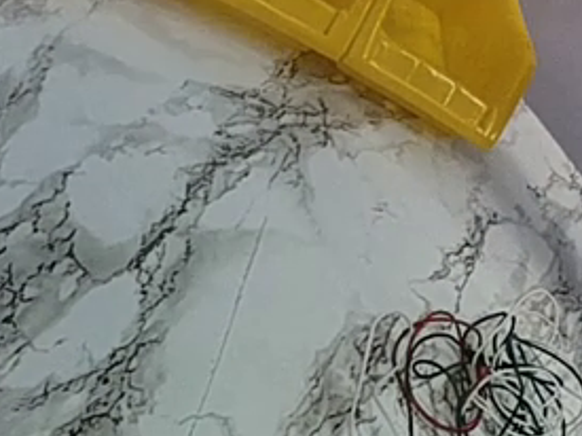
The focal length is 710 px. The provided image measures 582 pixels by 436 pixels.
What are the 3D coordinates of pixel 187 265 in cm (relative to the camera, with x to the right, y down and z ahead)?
(-4.6, 2.1, 31.5)

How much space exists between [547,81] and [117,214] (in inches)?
18.16

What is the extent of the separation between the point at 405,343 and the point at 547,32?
378mm

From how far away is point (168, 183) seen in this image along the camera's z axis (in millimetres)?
334

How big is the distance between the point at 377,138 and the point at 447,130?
63mm

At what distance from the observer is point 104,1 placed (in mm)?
375

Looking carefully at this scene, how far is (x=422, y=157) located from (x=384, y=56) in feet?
0.243

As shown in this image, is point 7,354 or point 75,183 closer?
point 7,354

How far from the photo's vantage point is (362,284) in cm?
36.9

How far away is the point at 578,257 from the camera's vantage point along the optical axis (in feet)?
1.672

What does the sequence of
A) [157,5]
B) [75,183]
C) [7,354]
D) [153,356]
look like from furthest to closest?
[157,5]
[75,183]
[153,356]
[7,354]

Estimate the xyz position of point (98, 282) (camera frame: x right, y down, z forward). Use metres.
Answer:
(-0.079, 0.026, 0.287)

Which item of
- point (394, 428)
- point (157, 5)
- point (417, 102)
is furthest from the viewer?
point (417, 102)

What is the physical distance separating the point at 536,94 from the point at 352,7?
0.985 ft

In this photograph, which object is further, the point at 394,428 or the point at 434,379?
the point at 434,379

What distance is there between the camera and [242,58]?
410 millimetres

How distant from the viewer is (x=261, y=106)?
15.61 inches

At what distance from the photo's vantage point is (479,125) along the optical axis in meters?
0.452

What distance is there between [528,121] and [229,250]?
343 millimetres

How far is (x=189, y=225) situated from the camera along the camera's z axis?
0.328m

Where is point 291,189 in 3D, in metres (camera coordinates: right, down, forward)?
(0.000, -0.015, 0.376)

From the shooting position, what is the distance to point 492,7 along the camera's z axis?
0.502 m
